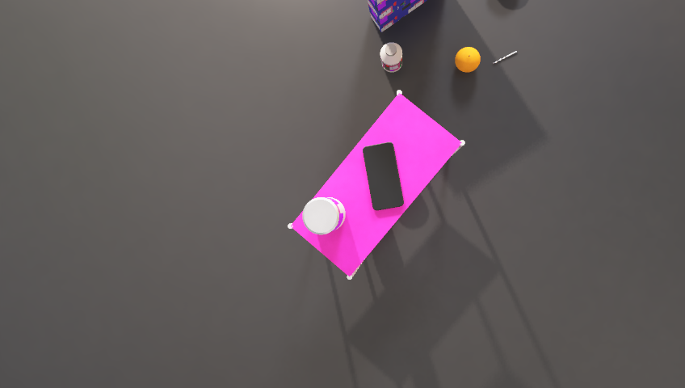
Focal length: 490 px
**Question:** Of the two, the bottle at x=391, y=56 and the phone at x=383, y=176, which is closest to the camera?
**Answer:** the phone

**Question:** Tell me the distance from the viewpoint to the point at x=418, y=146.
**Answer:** about 1.06 metres

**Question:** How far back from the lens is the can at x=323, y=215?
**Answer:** about 0.97 metres

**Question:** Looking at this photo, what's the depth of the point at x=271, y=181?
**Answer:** about 1.47 metres

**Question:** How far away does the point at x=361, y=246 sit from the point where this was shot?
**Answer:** about 1.07 metres

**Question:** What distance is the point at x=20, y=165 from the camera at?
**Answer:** about 1.57 metres

